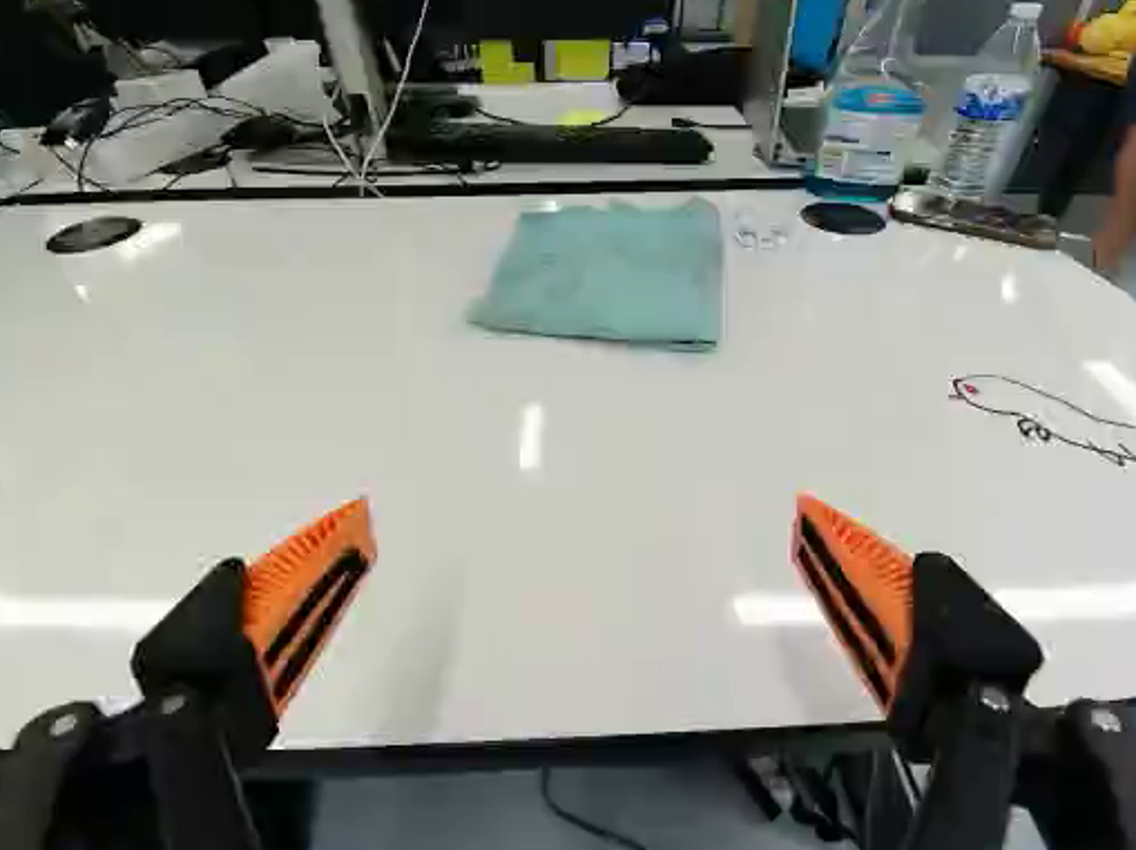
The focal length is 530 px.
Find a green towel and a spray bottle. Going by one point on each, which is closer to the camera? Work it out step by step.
Green towel: pixel (612, 277), depth ~ 47.3 cm
Spray bottle: pixel (873, 88), depth ~ 57.0 cm
Comparison: 47.3 < 57.0
Closer to the camera: green towel
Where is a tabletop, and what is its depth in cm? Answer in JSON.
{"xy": [447, 409], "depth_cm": 34.4}
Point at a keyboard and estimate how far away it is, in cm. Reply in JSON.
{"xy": [556, 143], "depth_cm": 73.5}
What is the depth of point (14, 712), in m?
0.20
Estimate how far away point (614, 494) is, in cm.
29.6
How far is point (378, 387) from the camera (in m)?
0.36
